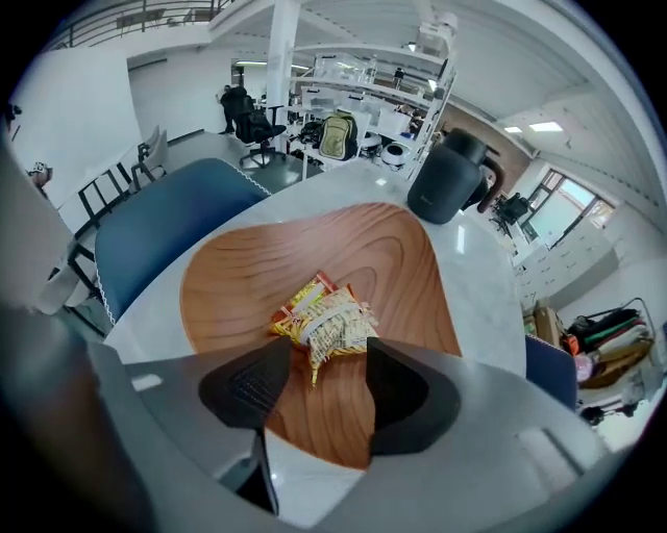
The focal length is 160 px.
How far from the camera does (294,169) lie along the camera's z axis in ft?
6.59

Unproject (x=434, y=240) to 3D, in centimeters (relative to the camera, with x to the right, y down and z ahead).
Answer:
(23.4, -4.6, 31.7)

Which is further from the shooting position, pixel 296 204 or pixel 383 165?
pixel 383 165

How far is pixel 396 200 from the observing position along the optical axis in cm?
38.7

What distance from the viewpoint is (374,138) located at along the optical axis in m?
1.54

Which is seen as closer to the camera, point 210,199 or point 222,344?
point 222,344

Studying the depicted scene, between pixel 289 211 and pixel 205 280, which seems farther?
pixel 289 211

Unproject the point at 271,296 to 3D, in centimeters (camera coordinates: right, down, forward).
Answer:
(-7.3, 4.3, 18.6)

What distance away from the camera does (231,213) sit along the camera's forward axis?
0.27 m

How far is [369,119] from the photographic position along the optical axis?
111.2 centimetres

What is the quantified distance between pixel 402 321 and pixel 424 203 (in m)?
0.30

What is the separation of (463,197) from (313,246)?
1.133ft

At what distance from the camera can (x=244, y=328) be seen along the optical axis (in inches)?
6.30

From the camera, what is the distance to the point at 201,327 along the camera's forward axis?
0.485 feet

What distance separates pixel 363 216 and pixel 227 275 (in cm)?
19.4

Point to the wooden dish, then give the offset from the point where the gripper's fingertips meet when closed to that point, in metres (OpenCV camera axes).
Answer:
(251, 281), offset (-0.095, -0.027, 0.085)

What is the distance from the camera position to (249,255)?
0.20 m

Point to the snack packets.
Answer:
[321, 314]

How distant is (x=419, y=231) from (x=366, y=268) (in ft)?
0.27
